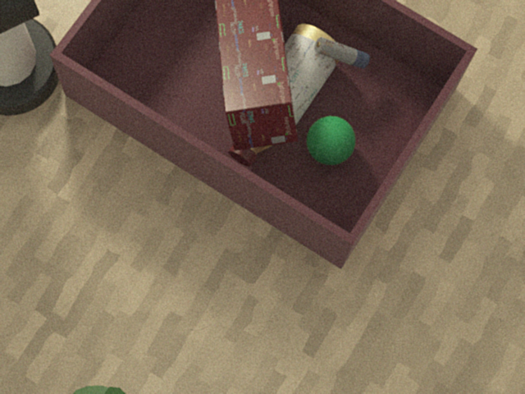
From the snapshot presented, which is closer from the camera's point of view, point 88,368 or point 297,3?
point 88,368

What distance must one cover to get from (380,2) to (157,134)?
284mm

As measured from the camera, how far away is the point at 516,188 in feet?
4.275

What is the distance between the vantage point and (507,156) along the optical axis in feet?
4.309

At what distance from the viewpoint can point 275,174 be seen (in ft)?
4.250

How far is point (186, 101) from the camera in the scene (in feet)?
4.318

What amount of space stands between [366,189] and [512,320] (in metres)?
0.220

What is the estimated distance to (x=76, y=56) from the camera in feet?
4.104

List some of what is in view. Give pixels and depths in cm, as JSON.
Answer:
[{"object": "ball", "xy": [330, 140], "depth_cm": 125.2}]

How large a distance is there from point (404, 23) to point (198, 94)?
0.254m

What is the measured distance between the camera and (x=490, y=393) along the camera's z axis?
123.8 centimetres

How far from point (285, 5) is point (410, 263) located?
34.5cm

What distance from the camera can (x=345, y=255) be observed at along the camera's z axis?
3.962 ft

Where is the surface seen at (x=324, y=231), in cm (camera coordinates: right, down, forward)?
(6.4, 3.5, 117.2)

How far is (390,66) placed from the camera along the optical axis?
52.60 inches

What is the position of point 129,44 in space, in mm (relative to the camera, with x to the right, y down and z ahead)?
(-158, -180, 1333)

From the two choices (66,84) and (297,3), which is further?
(297,3)
